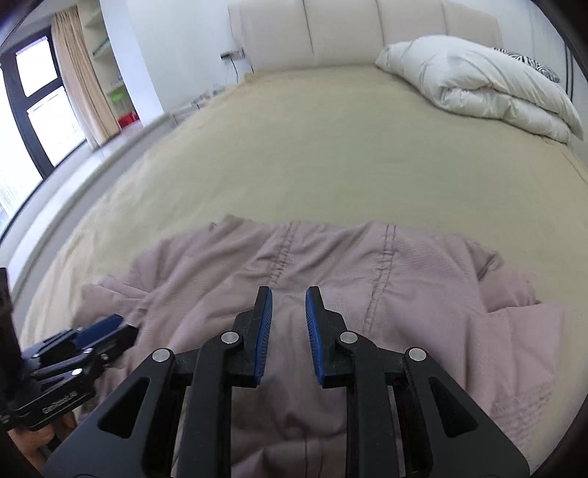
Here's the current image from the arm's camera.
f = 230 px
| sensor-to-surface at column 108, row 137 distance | 56.1 inches |
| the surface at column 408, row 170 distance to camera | 13.5 inches |
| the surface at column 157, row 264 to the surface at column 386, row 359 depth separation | 6.8 inches |
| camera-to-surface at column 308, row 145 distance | 17.7 inches |
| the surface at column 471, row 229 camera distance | 9.5 inches |
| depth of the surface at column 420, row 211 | 11.0 inches |
